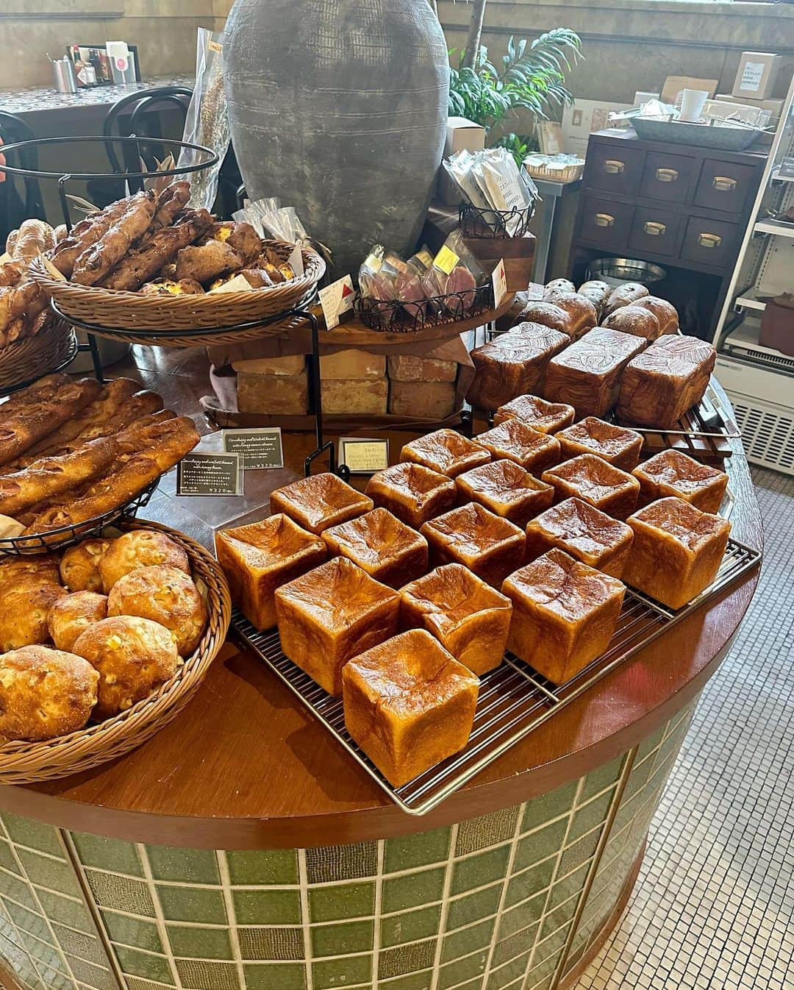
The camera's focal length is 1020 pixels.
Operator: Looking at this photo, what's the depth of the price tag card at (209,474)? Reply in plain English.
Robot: The camera is separated from the price tag card at (209,474) by 1.36 m.
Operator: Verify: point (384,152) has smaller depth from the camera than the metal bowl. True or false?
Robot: True.
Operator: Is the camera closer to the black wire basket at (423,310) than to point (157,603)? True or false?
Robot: False.
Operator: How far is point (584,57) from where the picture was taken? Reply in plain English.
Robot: As far as I can tell, point (584,57) is 3.09 m from the camera.
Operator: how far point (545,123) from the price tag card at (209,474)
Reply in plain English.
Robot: Between point (545,123) and the price tag card at (209,474), the distance is 2.28 m.
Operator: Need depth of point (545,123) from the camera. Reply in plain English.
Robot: Measured from the camera, point (545,123) is 3.21 m away.
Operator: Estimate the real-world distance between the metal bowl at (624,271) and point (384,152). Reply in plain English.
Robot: The segment joining the metal bowl at (624,271) and point (384,152) has a length of 1.50 m.
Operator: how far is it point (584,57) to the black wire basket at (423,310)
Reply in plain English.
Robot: Going straight from point (584,57) to the black wire basket at (423,310) covers 2.04 m.
